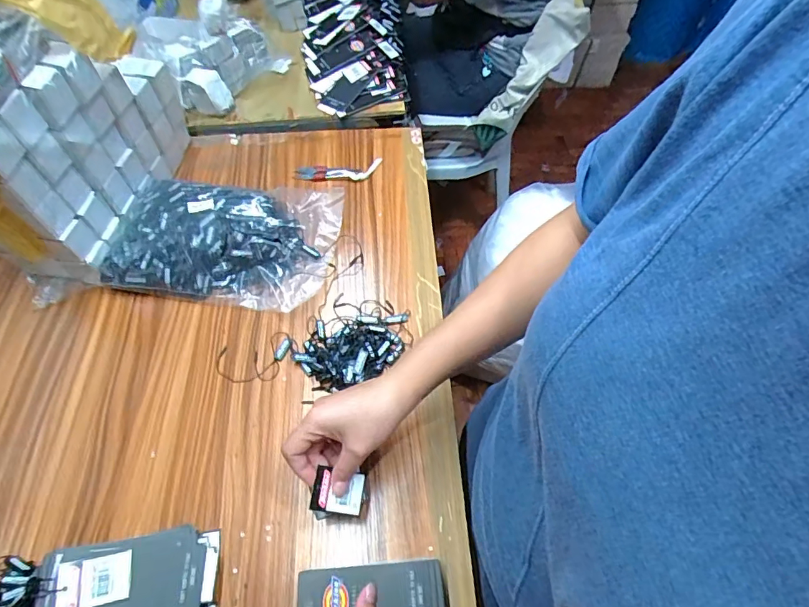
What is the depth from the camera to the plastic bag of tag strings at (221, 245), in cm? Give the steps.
Opposite edges: (109, 242), (333, 253)
Actual size across the view ≈ 28.7 cm
Size in pixels = √((333 − 109)² + (253 − 242)²) = 224 px
Focal length ≈ 460 px
Depth = focal length × actual size ÷ size in pixels = 460 × 28.7 ÷ 224 = 58.9 cm
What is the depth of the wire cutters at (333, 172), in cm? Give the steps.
Opposite edges: (295, 174), (381, 163)
Actual size across the view ≈ 12.9 cm
Size in pixels = √((381 − 295)² + (174 − 163)²) = 87 px
Depth = focal length × actual size ÷ size in pixels = 460 × 12.9 ÷ 87 = 68.2 cm
